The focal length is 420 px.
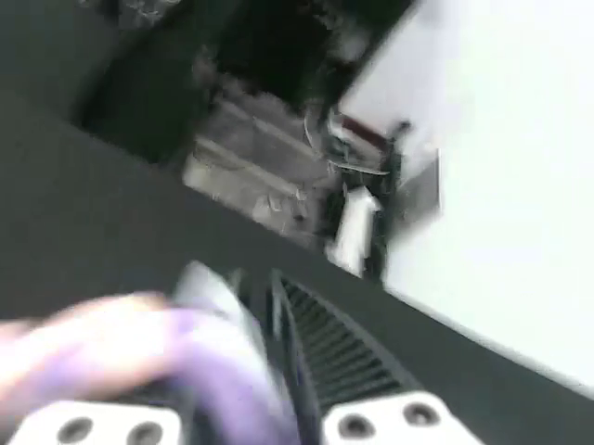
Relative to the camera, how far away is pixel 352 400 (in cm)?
8.3

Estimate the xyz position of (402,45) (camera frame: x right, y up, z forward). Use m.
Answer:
(0.420, 0.654, 1.609)

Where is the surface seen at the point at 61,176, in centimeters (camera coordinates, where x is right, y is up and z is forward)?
(-18.9, 3.3, 34.6)

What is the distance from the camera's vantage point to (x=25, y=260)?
30.1 centimetres

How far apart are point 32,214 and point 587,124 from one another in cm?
91.4

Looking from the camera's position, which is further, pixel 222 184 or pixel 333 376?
pixel 222 184

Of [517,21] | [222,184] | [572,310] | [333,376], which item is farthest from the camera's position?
[222,184]

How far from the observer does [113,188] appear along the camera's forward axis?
35.8 centimetres

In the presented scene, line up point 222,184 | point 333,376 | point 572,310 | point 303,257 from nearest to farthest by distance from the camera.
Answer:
point 333,376, point 303,257, point 572,310, point 222,184

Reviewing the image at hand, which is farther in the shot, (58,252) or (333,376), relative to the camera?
(58,252)

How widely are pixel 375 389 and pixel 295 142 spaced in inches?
66.65

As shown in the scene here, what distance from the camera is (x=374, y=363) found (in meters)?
0.09

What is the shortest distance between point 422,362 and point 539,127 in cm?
76.5

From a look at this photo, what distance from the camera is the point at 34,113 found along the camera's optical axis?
366mm

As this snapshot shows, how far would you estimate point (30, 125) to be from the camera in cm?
35.8

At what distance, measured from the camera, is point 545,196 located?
83.1cm

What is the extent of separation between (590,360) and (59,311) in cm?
69.2

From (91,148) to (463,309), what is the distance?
31.80 inches

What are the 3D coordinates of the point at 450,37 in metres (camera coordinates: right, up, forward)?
(0.545, 0.619, 1.453)

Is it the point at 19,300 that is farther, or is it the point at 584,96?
the point at 584,96

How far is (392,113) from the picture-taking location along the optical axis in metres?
1.77

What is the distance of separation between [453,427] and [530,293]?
810mm

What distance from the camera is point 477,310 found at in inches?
34.23
